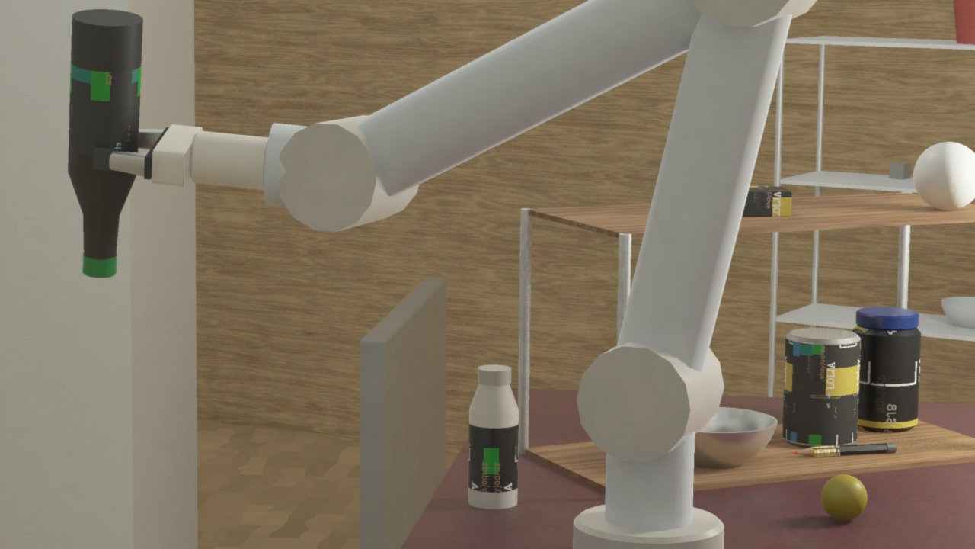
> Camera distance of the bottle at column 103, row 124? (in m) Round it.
1.9 metres.
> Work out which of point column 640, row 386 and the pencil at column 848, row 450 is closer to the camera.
Point column 640, row 386.
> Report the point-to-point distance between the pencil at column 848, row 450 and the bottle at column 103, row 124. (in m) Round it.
0.8 metres.
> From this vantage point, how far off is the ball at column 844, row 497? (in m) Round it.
2.0 metres.
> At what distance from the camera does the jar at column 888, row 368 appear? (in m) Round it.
2.3 metres.
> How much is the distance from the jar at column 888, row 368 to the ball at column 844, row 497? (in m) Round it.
0.4 metres.
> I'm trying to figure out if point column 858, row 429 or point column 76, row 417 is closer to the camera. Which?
Point column 858, row 429.
